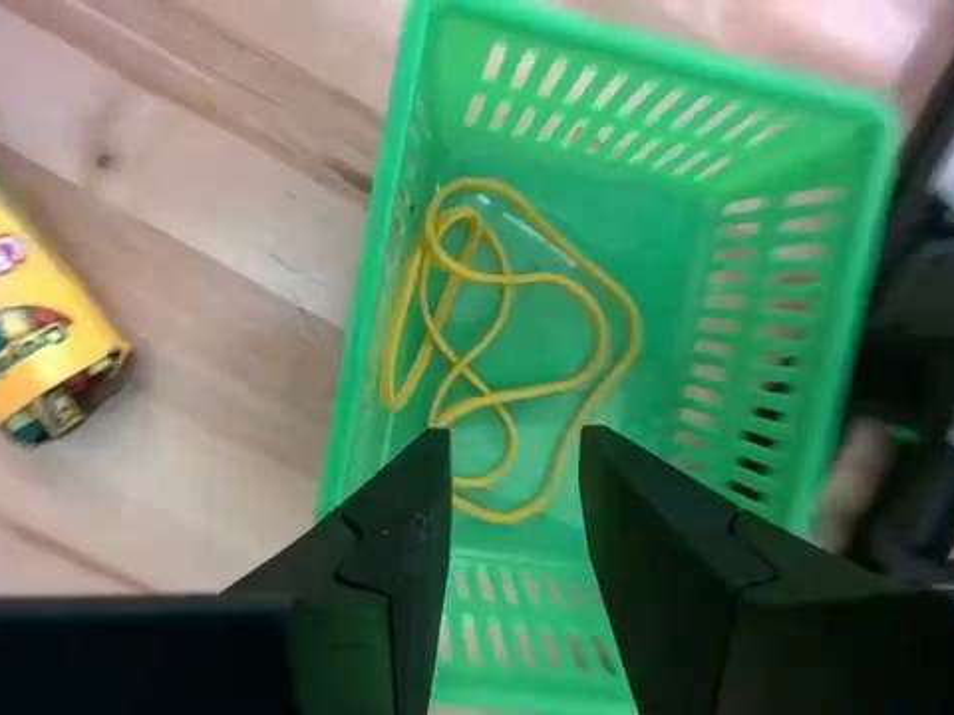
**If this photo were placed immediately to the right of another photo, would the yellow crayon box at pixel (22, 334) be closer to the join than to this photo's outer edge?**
yes

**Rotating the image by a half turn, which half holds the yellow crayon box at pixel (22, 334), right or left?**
right

